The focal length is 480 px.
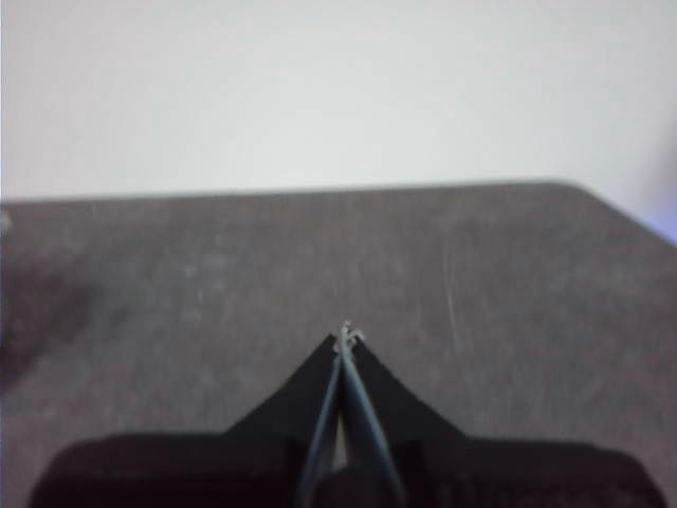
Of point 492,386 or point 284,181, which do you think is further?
point 284,181

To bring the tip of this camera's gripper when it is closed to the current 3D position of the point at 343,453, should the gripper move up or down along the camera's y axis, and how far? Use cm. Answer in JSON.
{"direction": "down", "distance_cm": 10.0}

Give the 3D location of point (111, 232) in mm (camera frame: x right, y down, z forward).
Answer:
(-304, -26, 620)

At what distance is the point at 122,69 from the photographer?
667 millimetres

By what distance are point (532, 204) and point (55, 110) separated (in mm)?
702

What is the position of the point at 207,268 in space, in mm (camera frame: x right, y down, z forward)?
(-154, 18, 528)

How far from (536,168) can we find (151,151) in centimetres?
60.8

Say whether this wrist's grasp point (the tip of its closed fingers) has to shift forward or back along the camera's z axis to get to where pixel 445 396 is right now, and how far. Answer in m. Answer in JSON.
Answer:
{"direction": "forward", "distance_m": 0.210}

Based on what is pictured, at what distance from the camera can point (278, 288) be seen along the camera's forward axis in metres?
0.486

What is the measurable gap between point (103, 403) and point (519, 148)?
0.675 meters

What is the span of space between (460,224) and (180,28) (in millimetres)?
461

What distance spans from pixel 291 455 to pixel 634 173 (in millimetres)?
892

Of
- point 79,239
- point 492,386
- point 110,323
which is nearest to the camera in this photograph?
point 492,386

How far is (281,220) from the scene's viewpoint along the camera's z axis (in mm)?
651

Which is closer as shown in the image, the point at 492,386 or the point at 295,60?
the point at 492,386

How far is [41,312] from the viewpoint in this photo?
44.8cm

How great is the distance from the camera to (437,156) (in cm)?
76.0

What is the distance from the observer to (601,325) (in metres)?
0.422

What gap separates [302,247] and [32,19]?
47.5 cm

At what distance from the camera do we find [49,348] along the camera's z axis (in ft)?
1.307

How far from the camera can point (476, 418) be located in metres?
0.324

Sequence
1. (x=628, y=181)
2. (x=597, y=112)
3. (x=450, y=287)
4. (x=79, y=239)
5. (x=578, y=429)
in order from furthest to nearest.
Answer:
(x=628, y=181)
(x=597, y=112)
(x=79, y=239)
(x=450, y=287)
(x=578, y=429)

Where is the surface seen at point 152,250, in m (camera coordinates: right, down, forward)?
(-0.231, -0.002, 0.568)

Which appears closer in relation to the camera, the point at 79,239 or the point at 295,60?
the point at 79,239

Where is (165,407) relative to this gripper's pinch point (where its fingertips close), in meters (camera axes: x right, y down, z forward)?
(-0.127, 0.083, 0.202)

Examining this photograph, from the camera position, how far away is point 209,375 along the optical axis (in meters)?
0.366

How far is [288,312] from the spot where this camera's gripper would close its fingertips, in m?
0.317
